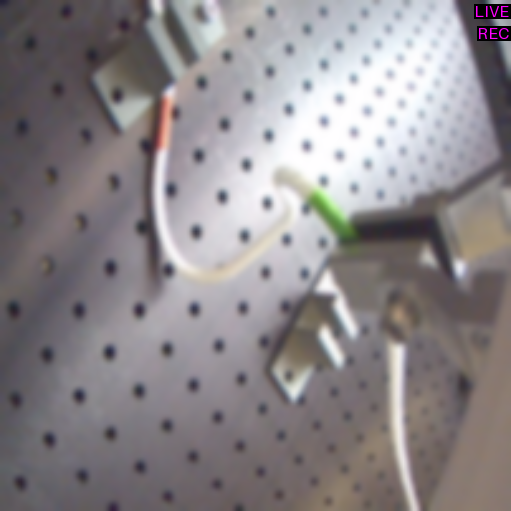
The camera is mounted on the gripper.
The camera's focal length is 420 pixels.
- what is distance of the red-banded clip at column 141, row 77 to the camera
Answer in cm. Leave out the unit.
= 22.0
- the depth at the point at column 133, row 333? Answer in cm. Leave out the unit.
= 22.8
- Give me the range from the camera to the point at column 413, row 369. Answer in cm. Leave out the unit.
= 38.6
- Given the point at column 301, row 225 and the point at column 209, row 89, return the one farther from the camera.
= point at column 301, row 225
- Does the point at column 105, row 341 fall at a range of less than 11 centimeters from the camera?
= nope
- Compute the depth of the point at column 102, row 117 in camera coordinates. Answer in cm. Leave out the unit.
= 21.4
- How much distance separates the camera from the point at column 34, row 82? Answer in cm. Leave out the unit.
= 19.1
